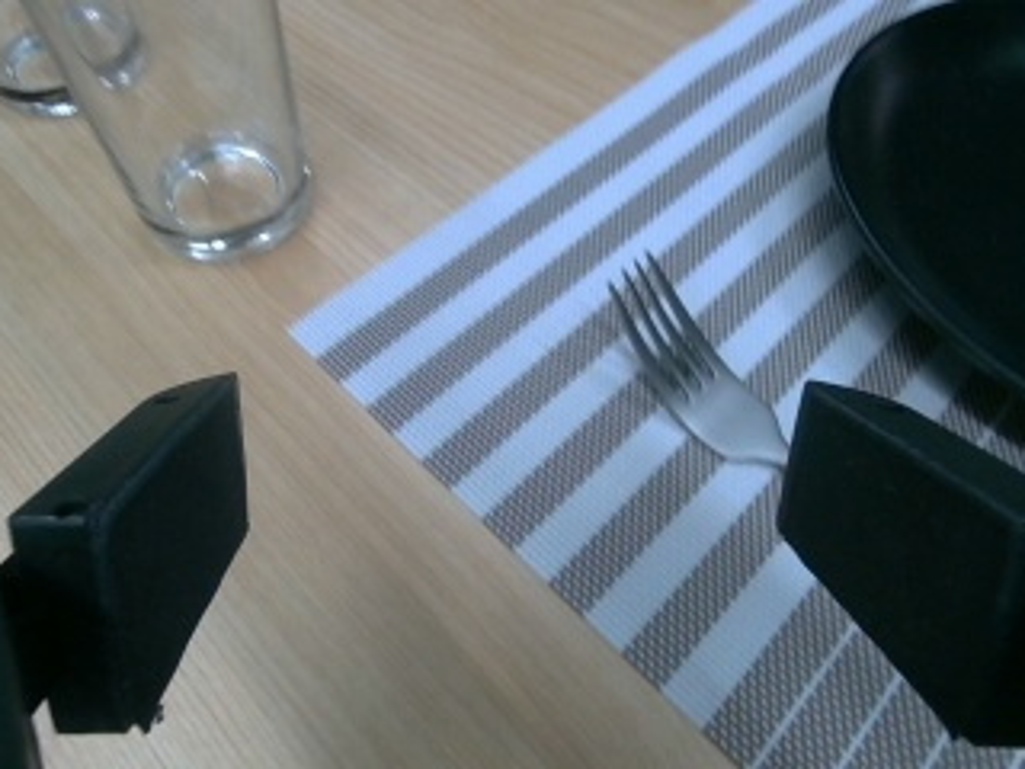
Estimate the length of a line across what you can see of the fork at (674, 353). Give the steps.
True size ≈ 7.0 cm
Opposite edges: (619, 280), (758, 464)
Size in the image = √((758 - 619)² + (464 - 280)²) = 231 px
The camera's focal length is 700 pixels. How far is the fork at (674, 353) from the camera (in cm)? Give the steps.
Distance from the camera = focal length × true size / size in the image = 700 × 7.0 / 231 = 21.2 cm
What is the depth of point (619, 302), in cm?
20.8
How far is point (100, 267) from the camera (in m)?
0.224
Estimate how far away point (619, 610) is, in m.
0.167
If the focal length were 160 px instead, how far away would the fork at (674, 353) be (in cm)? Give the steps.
Distance from the camera = focal length × true size / size in the image = 160 × 7.0 / 231 = 4.8 cm
